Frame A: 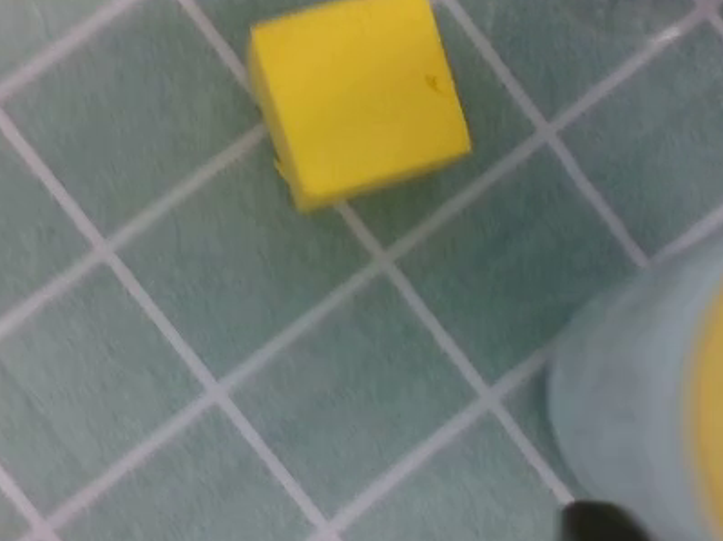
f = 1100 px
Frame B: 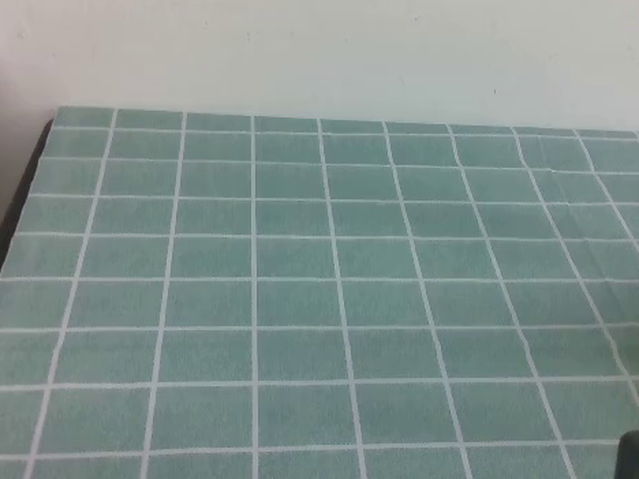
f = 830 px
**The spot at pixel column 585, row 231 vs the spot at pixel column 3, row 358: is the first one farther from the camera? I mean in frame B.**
yep

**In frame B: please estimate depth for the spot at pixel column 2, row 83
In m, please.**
0.613 meters

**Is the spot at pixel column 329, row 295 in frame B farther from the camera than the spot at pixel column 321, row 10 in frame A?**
yep

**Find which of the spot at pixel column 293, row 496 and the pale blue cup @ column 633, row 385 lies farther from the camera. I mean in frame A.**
the spot at pixel column 293, row 496

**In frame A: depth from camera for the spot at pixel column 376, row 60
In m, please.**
0.226 meters

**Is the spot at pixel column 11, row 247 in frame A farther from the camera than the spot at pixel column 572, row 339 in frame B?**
nope

